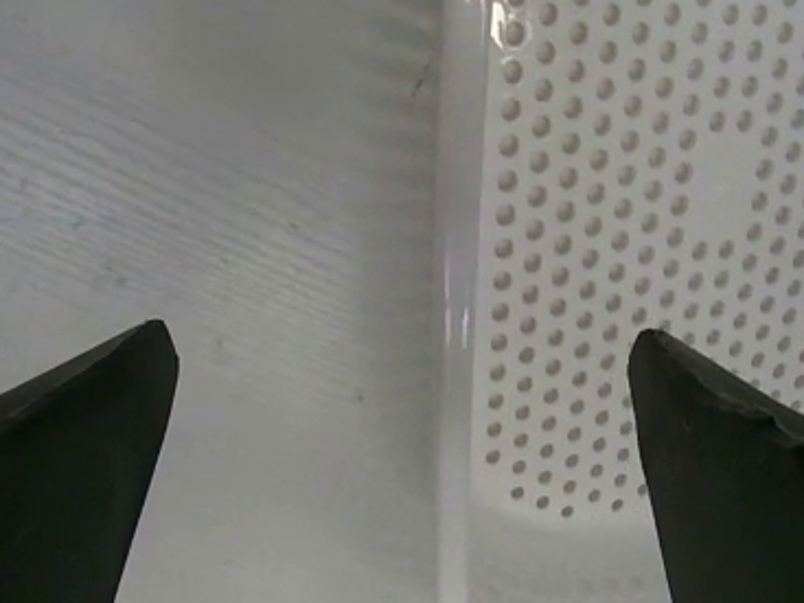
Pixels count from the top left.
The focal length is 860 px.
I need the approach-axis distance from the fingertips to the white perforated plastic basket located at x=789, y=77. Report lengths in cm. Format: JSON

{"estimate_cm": 15.5}

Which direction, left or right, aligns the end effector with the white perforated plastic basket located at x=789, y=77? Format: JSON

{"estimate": "right"}

